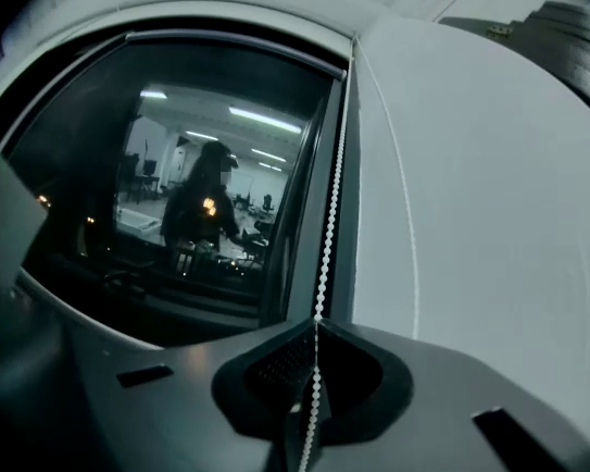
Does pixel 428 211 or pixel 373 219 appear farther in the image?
pixel 373 219

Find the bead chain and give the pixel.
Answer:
(330, 216)

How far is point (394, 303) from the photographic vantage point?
118mm

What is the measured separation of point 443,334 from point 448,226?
0.078 m

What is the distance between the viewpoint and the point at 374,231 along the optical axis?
0.171 meters

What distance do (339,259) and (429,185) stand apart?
0.118 metres

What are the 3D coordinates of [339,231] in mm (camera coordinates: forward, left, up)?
(188, -52, 6)

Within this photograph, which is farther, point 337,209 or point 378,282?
point 337,209

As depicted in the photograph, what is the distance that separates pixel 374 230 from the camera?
0.171 meters

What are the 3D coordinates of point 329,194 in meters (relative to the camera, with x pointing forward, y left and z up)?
(0.230, -0.050, 0.061)

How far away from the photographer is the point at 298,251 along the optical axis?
193 millimetres

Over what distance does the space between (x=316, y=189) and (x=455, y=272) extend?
0.190m

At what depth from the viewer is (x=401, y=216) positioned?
0.451 feet

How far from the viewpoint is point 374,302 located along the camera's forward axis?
5.54 inches

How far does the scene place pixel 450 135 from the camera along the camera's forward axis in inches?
3.70

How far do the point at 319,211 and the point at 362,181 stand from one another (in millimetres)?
80

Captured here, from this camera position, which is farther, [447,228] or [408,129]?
[408,129]

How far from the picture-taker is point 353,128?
263 mm
